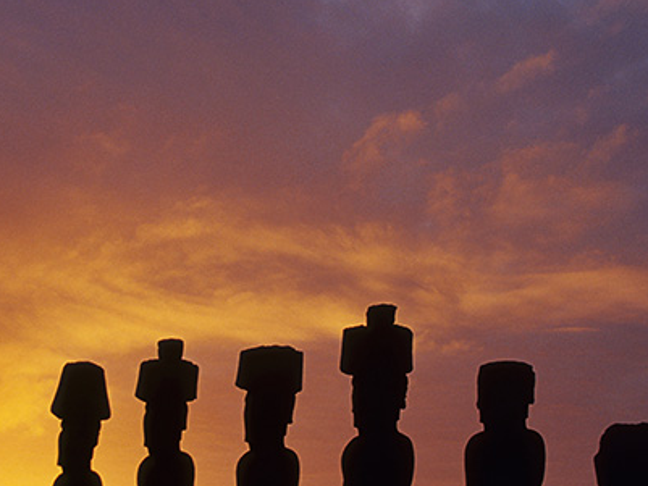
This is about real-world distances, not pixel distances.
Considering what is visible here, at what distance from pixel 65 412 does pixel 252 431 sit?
3541 millimetres

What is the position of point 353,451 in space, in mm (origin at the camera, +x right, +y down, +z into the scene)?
(381, 2738, 13787)

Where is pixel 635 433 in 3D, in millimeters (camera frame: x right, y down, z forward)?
(3704, 2272, 12483)

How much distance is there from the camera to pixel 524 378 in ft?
43.5

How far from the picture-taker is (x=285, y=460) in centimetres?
1447

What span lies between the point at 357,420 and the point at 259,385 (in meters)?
1.64

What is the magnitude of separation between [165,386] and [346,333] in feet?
11.6

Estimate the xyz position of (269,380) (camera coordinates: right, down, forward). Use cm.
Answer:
(-77, 194, 1478)

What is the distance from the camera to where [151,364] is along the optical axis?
1644 cm

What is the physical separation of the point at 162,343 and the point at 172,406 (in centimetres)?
103

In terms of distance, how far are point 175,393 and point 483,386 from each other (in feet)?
17.0

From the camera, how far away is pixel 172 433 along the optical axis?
16.1 metres

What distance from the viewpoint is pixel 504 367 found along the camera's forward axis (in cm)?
1336

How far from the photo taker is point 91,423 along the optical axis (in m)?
16.5

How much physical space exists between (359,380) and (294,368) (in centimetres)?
129

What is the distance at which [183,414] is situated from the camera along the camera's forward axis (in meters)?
16.3

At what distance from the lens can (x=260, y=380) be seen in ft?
48.5

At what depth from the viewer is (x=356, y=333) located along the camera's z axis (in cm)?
1407
